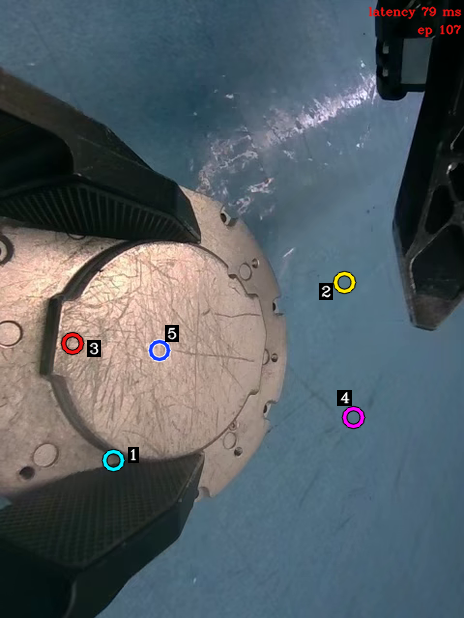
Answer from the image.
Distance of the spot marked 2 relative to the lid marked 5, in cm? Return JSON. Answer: {"estimate_cm": 15.3}
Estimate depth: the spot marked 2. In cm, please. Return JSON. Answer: {"estimate_cm": 21.9}
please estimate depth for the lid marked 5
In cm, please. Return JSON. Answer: {"estimate_cm": 9.2}
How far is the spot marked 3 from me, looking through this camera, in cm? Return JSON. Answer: {"estimate_cm": 7.8}
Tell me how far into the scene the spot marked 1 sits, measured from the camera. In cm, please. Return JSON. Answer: {"estimate_cm": 9.1}
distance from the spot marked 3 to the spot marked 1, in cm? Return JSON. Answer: {"estimate_cm": 3.2}
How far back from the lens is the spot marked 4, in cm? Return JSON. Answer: {"estimate_cm": 22.3}
